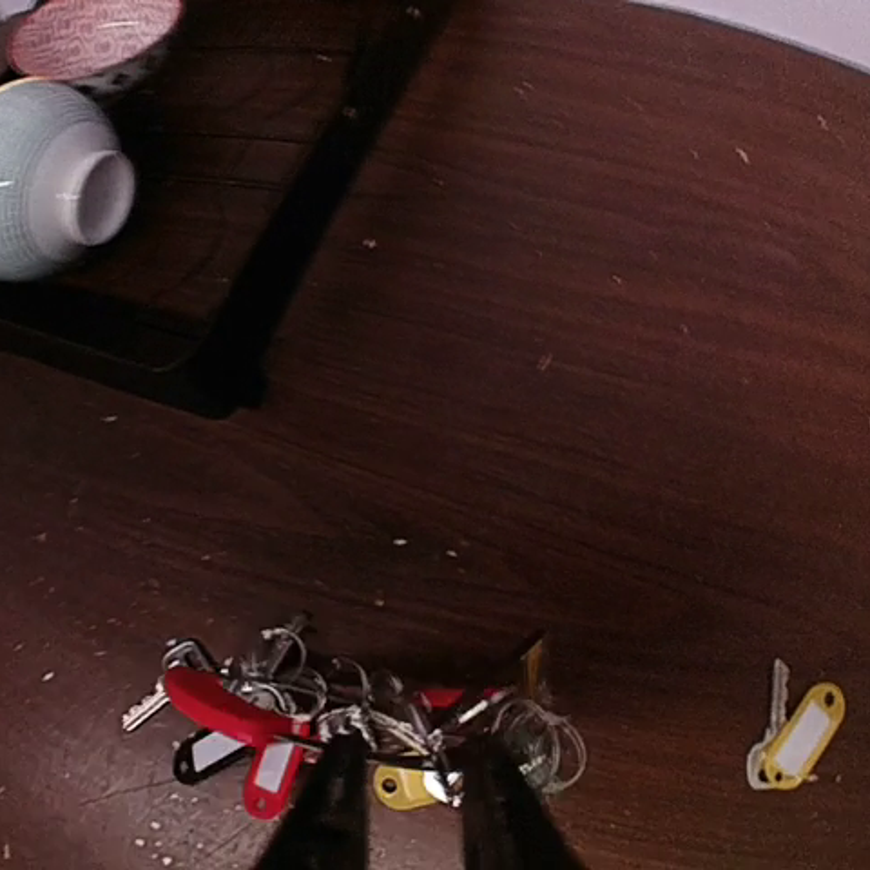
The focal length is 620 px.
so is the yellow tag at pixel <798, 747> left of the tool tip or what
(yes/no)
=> no
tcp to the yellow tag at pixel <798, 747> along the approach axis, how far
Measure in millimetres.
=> 62
